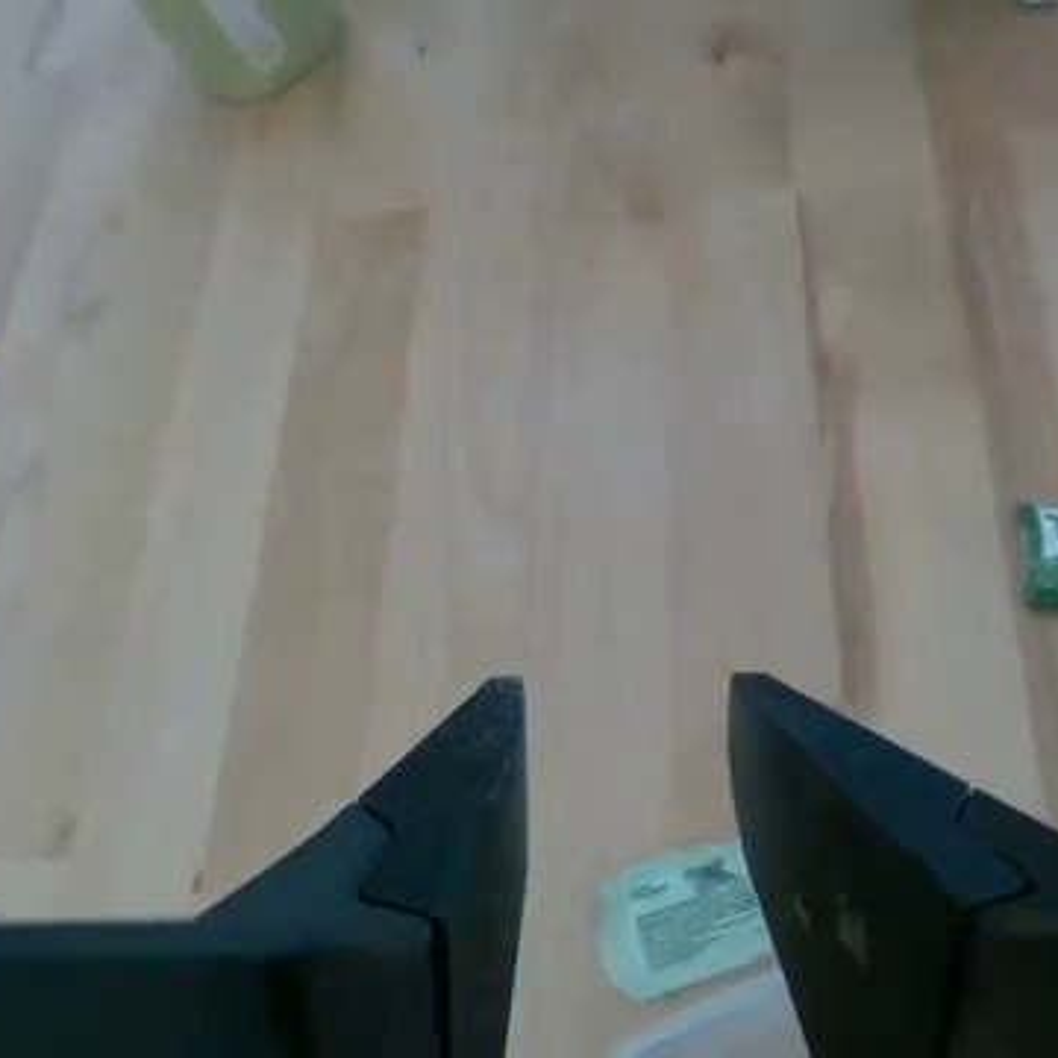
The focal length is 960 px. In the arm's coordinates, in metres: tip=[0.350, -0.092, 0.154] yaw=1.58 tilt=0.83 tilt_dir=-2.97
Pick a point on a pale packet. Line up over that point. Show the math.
Pale packet: at (677, 912)
Going straight down, the gripper lands at: (677, 882)
Gap right in the image ≈ -0.001 m
Gap up in the image ≈ -0.008 m
Image right, in the arm's axes = (cos(yaw), sin(yaw)) = (cos(1.58), sin(1.58)) = (-0.009, 1.000)
Image up, in the arm's axes = (-sin(yaw), cos(yaw)) = (-1.000, -0.009)
Move = gap right * image right + gap up * image up = -0.001 * (-0.009, 1.000) + (-0.008) * (-1.000, -0.009) = (0.008, -0.001) m
Target = tip + move = (0.350, -0.092) + (0.008, -0.001) = (0.358, -0.093) m
Distance to move = sqrt(0.008^2 + (-0.001)^2) = 0.008 m
Lined up before moving (within 0.02 m)? 0.008 < 0.02, so yes
